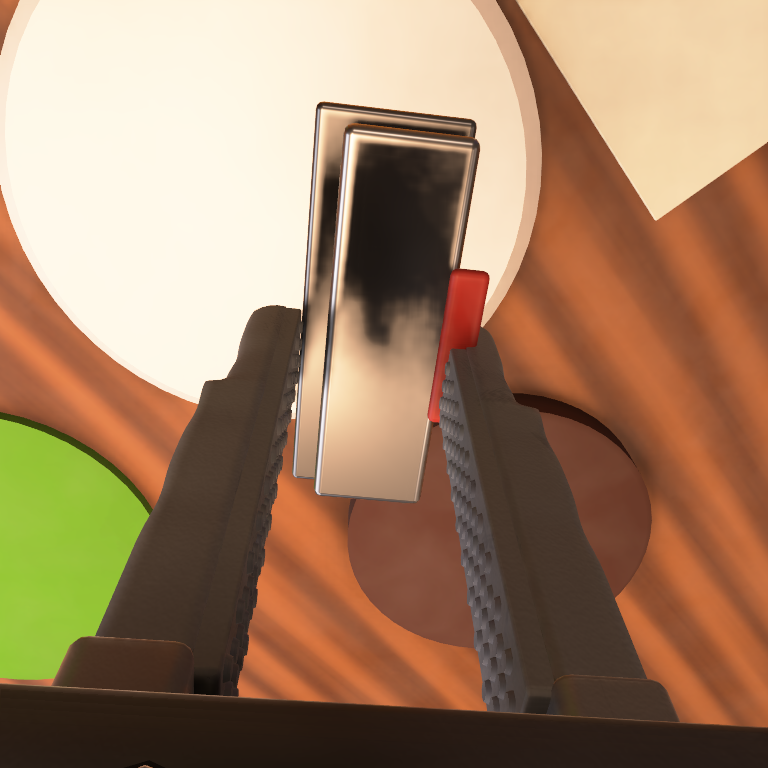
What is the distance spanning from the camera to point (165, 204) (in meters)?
0.32

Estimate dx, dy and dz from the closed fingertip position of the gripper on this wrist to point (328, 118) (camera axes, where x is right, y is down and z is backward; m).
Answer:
(-0.008, -0.043, 0.027)

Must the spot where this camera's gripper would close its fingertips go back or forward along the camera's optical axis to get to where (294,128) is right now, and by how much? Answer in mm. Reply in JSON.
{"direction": "forward", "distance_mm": 135}

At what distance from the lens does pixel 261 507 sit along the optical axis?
0.344 ft

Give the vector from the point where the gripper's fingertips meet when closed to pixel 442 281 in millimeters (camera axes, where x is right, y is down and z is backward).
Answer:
(15, -12, 21)

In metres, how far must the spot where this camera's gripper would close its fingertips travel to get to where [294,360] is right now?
0.03

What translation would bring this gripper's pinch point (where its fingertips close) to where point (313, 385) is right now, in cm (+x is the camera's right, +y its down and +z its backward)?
(-1.3, 0.9, -0.1)

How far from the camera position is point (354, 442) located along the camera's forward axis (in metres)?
0.17

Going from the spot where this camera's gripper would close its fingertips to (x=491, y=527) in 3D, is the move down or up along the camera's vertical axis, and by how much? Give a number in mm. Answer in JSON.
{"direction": "down", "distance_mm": 29}

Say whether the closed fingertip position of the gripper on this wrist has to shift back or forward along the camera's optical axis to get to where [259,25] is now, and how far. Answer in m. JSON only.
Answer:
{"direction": "forward", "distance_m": 0.116}

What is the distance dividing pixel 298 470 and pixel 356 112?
0.09m

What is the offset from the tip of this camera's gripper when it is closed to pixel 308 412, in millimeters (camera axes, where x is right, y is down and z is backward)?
(-15, 15, -4)

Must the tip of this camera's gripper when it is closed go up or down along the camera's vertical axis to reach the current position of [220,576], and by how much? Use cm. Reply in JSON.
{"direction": "down", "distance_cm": 3.2}

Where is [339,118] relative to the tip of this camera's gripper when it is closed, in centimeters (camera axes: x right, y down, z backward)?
(-0.5, -4.3, 2.7)

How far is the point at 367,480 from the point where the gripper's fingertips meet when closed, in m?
0.03

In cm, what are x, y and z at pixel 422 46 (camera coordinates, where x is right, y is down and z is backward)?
(1.5, -13.5, -28.9)

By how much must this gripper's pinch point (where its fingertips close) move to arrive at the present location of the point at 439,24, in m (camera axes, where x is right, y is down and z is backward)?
(0.025, -0.134, -0.117)

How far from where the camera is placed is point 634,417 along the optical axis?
1.277 ft
